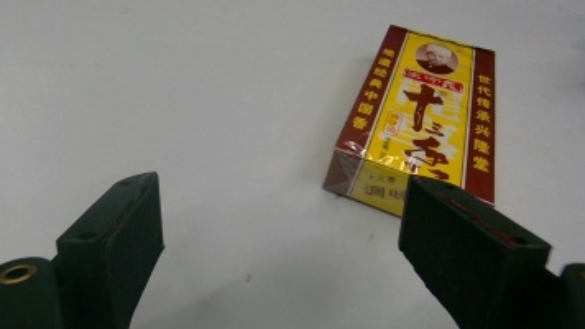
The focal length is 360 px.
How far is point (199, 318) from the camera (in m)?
0.114
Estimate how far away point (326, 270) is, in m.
0.128
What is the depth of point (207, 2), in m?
0.267
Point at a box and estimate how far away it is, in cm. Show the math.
Pixel: (419, 129)
Endpoints: (352, 109), (493, 145)
Size in the image = sqrt((493 - 352)**2 + (145 - 109)**2) = 146 px
Actual size ~ 5.7 cm
Depth = focal length * actual size / size in the image = 360 * 5.7 / 146 = 14.1 cm
